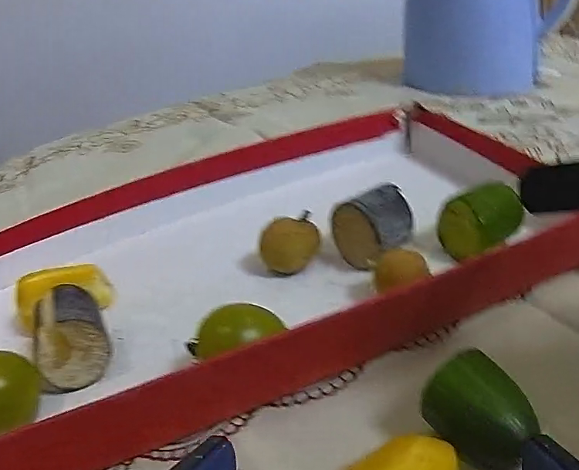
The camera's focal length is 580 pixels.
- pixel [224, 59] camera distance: 1.17m
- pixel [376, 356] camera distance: 0.23m
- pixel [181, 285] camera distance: 0.30m
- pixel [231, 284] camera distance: 0.29m
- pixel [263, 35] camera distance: 1.16m
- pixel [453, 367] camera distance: 0.18m
